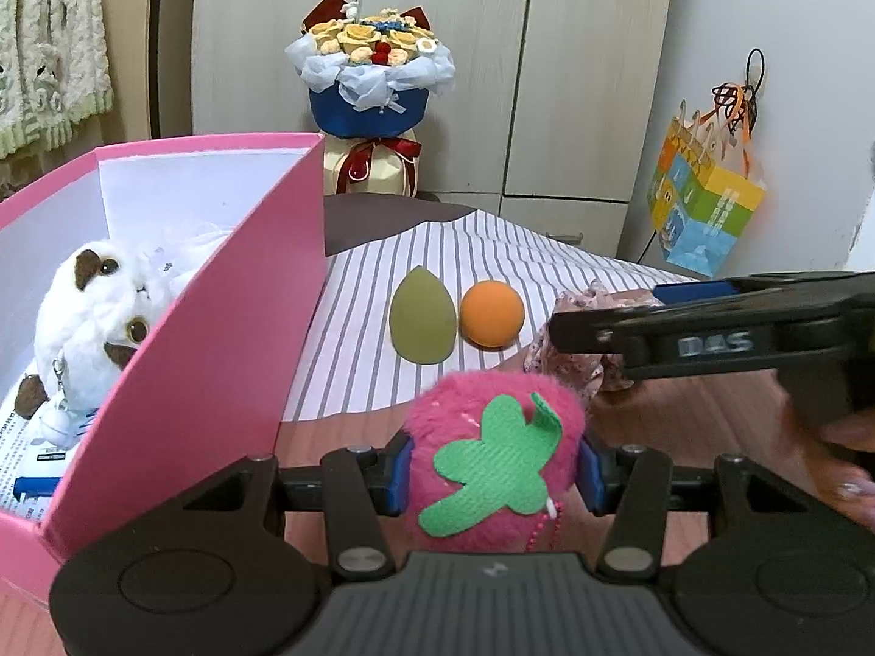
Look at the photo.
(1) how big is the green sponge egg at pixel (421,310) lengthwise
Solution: Approx. 2.2 inches
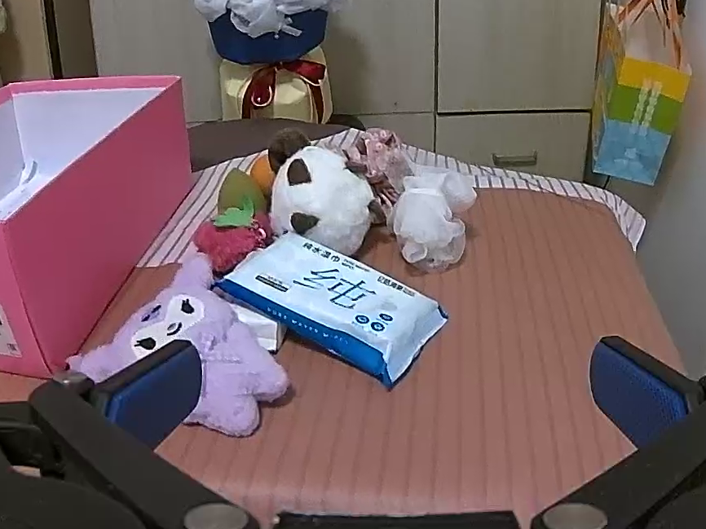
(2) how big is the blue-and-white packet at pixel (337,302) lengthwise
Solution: Approx. 4.7 inches
